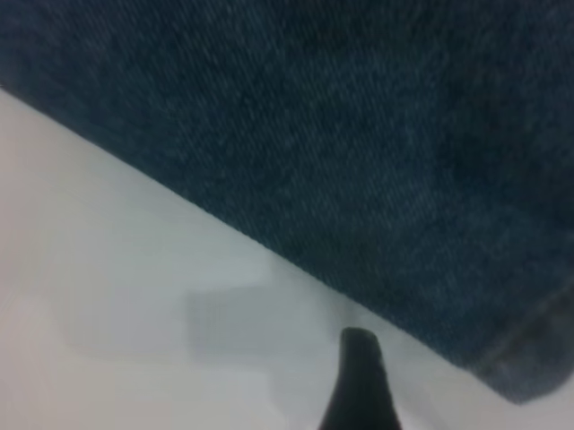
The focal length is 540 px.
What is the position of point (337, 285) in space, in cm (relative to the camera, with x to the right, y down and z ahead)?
(1.3, 1.5, 12.8)

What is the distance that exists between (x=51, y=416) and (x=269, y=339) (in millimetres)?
65

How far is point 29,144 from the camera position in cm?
12.3

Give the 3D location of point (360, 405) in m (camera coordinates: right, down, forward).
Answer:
(0.013, 0.031, 0.092)

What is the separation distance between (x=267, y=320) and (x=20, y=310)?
0.063 meters

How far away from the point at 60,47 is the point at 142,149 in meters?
0.026

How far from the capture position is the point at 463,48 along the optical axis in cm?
10.8

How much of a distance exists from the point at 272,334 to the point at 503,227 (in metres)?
0.062

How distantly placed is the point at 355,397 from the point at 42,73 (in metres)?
0.090

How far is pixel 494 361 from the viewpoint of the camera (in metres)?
0.127

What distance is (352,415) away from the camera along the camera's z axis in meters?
0.091

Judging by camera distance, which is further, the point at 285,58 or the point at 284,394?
the point at 284,394

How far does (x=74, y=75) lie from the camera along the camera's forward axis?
0.115m

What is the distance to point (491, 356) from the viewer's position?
0.418ft

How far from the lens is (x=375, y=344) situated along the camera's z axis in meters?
0.118

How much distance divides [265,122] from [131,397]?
3.38 inches

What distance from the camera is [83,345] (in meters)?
0.144

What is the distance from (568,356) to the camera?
126 millimetres

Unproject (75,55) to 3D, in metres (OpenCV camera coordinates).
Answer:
(-0.042, -0.034, 0.113)
